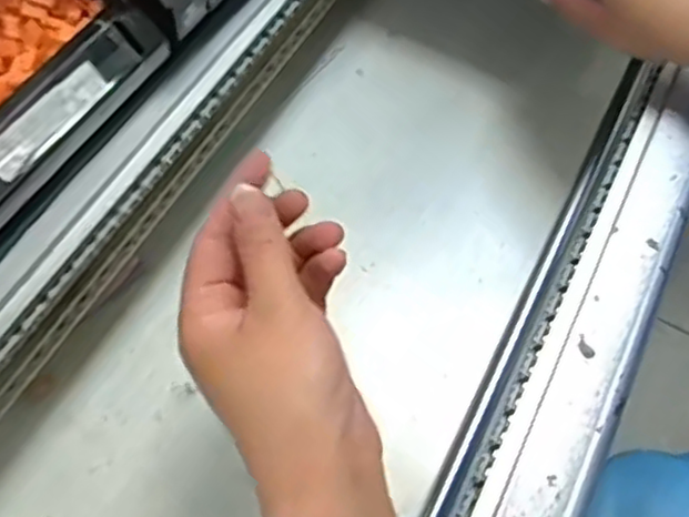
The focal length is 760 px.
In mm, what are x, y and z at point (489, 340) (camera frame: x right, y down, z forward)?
(98, 53, 507)

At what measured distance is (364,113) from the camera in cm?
58.5

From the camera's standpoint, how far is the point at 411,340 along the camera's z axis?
511mm

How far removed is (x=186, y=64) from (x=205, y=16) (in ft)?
0.102

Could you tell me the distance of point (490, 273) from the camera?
0.522 m

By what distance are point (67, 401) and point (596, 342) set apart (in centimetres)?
31.9

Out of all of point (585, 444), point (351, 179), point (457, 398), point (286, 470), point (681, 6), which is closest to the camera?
point (286, 470)

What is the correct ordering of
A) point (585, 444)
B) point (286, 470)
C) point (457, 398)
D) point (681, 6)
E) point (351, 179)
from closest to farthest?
point (286, 470) → point (585, 444) → point (681, 6) → point (457, 398) → point (351, 179)

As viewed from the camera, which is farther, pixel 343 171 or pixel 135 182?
pixel 343 171

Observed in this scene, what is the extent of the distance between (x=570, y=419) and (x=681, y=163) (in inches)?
6.75

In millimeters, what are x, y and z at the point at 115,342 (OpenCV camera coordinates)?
(-144, 51, 508)

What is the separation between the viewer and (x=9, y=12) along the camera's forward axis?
41.0 cm

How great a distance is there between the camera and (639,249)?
1.355 feet

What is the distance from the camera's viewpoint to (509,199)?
1.769 feet

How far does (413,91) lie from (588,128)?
0.138 metres

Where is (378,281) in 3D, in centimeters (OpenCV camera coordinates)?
(2.5, 1.4, 52.8)

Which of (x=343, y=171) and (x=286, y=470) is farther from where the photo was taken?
(x=343, y=171)

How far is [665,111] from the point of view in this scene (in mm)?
449

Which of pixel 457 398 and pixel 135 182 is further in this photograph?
pixel 457 398

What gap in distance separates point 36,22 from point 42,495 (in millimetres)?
270

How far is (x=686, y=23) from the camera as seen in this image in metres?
0.411

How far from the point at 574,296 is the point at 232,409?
196 millimetres

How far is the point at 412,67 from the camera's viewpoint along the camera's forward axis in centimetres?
58.8
